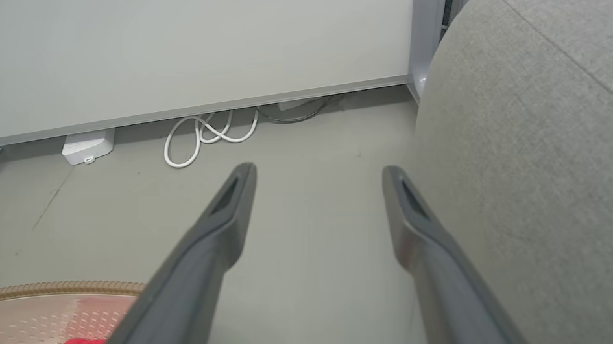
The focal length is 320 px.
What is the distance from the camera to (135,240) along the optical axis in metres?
0.533

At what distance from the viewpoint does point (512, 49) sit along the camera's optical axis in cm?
18.5

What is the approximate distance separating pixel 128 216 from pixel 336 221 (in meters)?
0.366

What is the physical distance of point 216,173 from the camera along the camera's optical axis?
0.604 m

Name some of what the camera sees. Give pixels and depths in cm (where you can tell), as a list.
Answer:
- small white box (87, 148): 67.4 cm
- grey upright post (425, 31): 51.8 cm
- looped white cable (207, 134)
- pale wall panel (168, 11): 48.6 cm

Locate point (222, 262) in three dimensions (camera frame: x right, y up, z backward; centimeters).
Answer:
(-2.1, -2.3, -8.1)

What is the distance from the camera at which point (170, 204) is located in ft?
1.880

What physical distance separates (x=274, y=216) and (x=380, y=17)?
0.370 meters

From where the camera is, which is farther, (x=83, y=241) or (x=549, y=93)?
(x=83, y=241)

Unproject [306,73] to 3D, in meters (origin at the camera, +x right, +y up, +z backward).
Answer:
(-0.001, 0.182, -0.576)

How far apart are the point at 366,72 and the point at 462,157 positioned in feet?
1.293

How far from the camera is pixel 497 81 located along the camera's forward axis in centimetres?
19.0

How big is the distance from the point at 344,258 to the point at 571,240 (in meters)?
0.343

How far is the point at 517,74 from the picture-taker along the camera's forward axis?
17.6 centimetres

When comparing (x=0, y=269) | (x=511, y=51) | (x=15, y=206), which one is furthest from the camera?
(x=15, y=206)

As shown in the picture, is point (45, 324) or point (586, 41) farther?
point (45, 324)

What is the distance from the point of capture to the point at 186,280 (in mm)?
69

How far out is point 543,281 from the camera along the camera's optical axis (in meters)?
0.145
